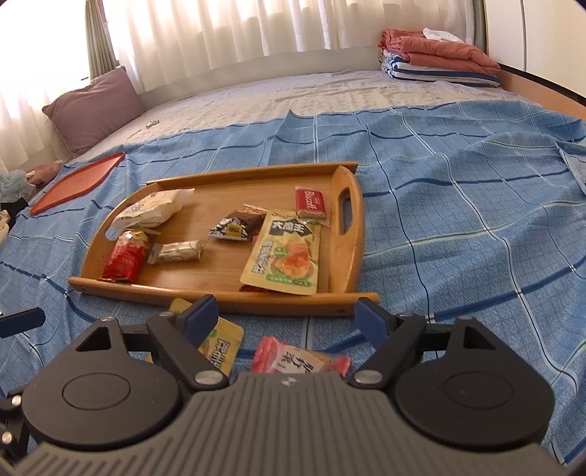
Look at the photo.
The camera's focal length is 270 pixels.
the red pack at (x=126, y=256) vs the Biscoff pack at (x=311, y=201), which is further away The Biscoff pack is the more distant one.
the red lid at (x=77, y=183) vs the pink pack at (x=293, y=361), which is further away The red lid is the more distant one.
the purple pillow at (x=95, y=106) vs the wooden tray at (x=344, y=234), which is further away The purple pillow is the more distant one.
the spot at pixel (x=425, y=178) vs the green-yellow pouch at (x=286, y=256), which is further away The spot at pixel (x=425, y=178) is the more distant one.
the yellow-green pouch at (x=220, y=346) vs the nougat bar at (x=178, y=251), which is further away The nougat bar is the more distant one.
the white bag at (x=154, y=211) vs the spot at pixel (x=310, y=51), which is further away The spot at pixel (x=310, y=51) is the more distant one.
